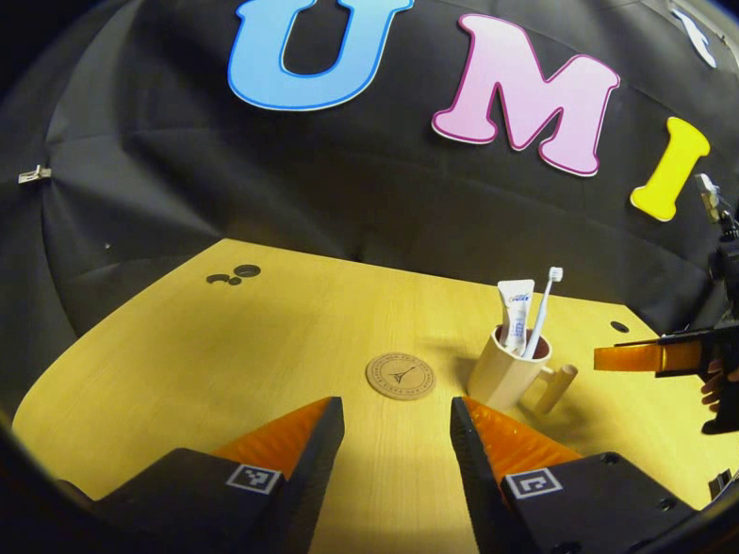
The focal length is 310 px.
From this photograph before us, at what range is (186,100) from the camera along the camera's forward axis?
1.382 ft

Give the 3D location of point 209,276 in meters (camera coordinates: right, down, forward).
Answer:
(-0.301, 0.001, 0.512)

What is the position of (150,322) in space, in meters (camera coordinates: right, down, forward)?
(-0.324, 0.077, 0.353)

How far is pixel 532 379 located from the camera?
0.281 meters

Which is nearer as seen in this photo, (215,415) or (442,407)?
(215,415)

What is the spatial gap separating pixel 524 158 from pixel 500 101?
131 mm

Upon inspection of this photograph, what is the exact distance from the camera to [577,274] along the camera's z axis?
0.586 m

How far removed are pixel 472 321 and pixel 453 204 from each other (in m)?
0.253

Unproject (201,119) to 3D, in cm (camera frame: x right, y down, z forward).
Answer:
(-34.7, -34.7, 45.5)

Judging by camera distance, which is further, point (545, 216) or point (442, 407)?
point (545, 216)

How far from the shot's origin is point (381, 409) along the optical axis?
30.7cm

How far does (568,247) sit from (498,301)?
213 mm

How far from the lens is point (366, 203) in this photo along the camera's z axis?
0.572 metres

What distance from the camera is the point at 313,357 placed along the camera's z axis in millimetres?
373

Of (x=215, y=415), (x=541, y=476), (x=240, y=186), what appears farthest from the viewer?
(x=240, y=186)

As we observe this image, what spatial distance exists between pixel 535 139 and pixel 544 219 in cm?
18.9

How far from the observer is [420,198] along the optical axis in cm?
54.7

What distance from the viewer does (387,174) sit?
52.6 centimetres

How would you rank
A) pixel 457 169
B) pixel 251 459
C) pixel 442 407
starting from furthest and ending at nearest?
1. pixel 457 169
2. pixel 442 407
3. pixel 251 459

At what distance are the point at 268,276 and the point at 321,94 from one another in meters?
0.386

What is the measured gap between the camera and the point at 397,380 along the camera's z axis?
354 mm

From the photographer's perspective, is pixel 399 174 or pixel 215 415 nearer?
pixel 215 415

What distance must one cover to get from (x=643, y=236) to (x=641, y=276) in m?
0.142
